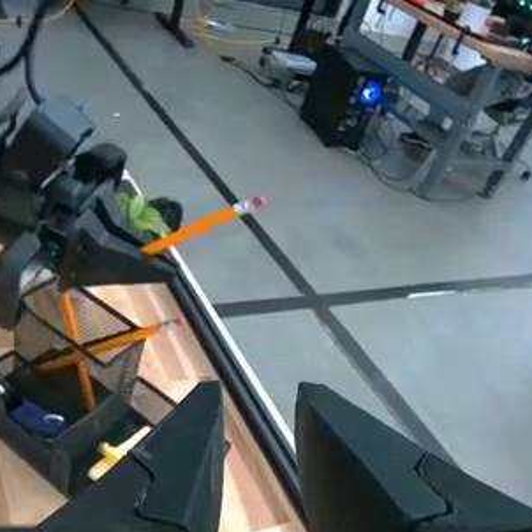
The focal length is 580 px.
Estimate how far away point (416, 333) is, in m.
2.217
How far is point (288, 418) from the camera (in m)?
1.722
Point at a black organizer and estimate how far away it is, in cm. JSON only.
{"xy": [134, 406], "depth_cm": 53.5}
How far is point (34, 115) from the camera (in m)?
0.362
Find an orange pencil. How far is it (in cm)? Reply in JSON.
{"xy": [74, 333], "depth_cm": 48.6}
